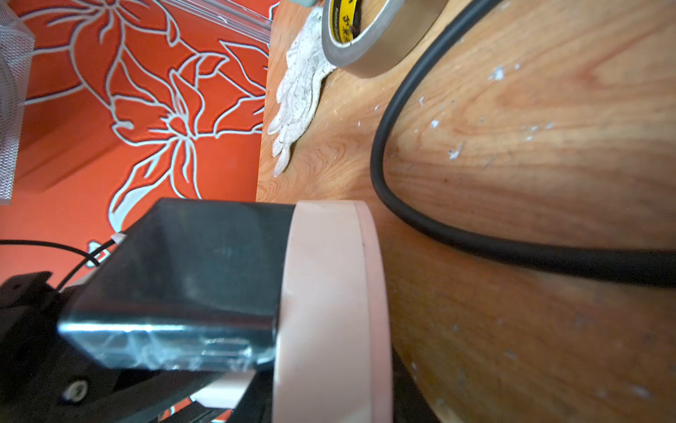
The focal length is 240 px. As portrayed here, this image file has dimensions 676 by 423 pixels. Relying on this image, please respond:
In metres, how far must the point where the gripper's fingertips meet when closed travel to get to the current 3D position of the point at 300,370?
0.037

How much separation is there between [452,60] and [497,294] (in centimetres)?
8.8

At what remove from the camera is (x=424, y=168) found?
0.109 m

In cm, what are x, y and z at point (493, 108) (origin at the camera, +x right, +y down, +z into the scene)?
(5.8, -3.3, 8.5)

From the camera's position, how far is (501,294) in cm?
7.6

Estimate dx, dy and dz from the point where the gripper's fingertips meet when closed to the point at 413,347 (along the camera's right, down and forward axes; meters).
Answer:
(0.036, 0.007, 0.009)

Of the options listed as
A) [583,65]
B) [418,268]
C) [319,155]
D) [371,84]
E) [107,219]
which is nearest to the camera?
[583,65]

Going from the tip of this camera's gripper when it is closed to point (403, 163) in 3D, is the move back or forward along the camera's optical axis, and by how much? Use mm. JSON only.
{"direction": "forward", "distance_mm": 26}

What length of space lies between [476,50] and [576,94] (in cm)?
4.0

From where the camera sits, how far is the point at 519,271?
73mm

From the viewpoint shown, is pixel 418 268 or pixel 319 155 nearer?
pixel 418 268

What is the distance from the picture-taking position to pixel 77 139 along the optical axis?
0.408 metres

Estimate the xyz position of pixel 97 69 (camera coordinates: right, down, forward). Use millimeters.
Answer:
(-418, -228, 423)

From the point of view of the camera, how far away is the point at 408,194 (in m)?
0.116

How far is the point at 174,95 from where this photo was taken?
478 mm

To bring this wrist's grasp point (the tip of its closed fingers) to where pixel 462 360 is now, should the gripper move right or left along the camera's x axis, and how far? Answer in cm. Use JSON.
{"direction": "right", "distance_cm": 4.7}

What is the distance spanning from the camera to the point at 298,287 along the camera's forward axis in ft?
0.229

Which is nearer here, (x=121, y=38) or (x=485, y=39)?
(x=485, y=39)

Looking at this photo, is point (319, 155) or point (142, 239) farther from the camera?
point (319, 155)

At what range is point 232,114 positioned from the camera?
53.0 centimetres

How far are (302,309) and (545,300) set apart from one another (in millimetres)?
69

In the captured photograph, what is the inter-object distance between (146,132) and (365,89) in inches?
19.01

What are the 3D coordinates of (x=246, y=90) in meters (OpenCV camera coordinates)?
(-0.193, -0.248, 0.546)

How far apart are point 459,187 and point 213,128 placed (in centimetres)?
53.7

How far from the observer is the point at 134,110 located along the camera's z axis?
446 millimetres

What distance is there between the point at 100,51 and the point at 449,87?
0.605 meters

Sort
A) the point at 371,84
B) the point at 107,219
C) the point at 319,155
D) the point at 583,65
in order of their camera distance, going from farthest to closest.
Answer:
the point at 107,219, the point at 319,155, the point at 371,84, the point at 583,65
